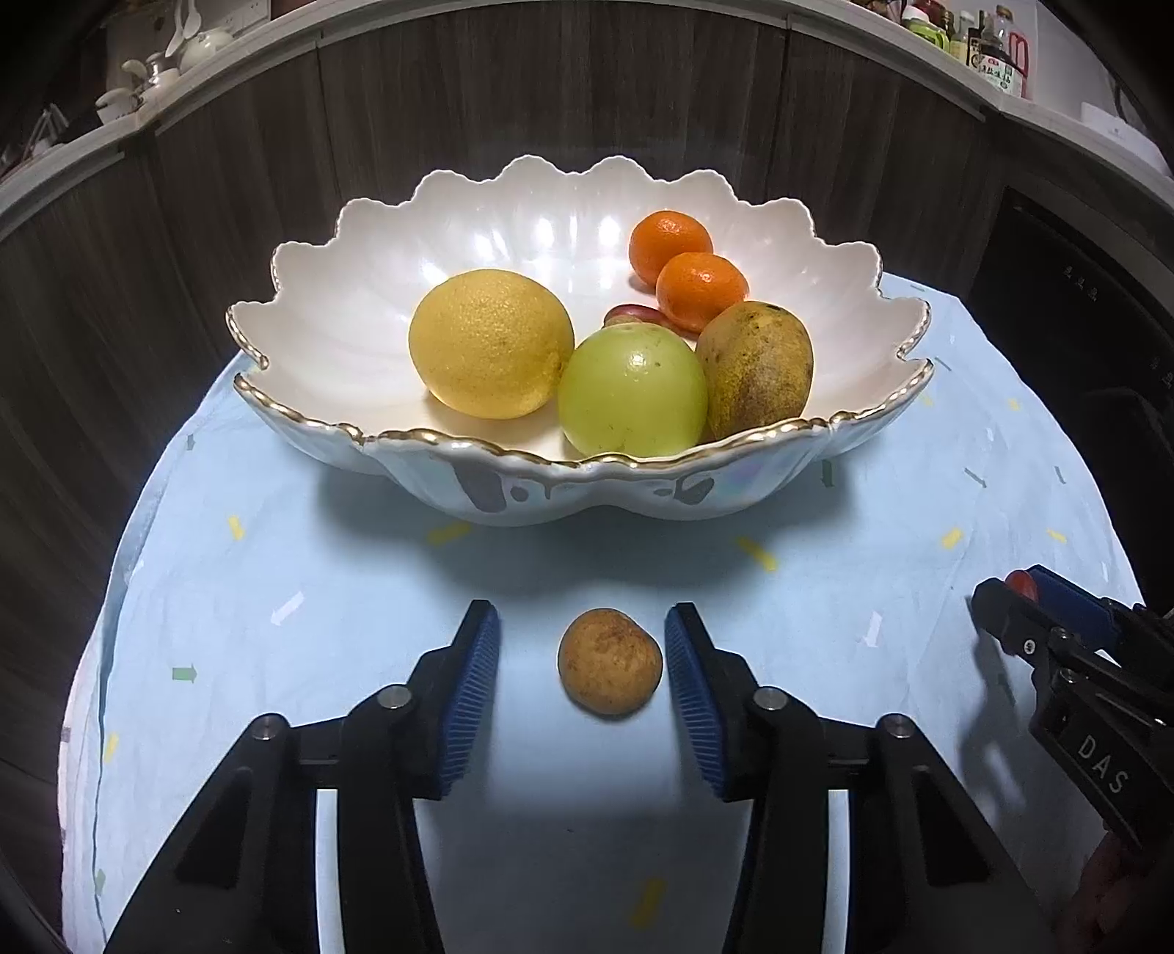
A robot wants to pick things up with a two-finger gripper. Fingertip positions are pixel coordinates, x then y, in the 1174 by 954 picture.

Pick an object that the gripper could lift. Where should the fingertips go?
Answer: [[522, 637], [699, 688]]

